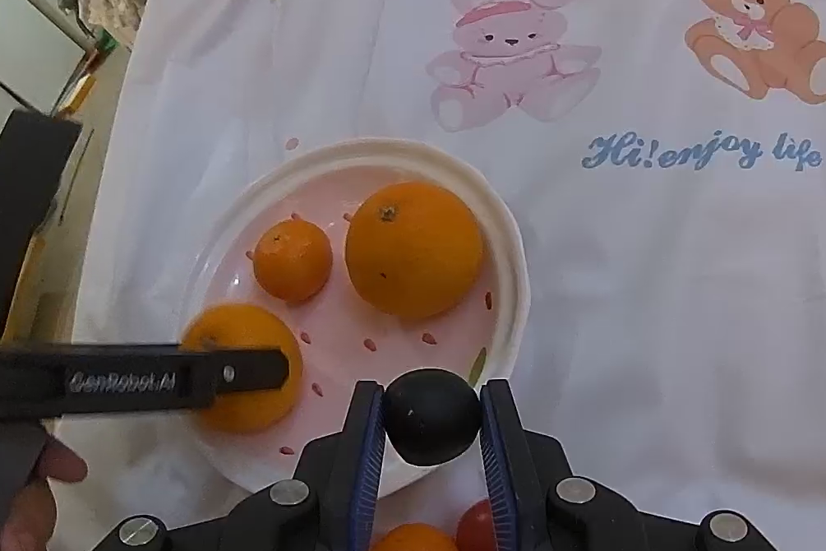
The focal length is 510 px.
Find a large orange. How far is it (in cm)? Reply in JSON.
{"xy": [413, 238], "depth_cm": 21.6}
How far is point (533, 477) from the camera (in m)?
0.081
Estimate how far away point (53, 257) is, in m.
1.367
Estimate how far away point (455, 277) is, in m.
0.224
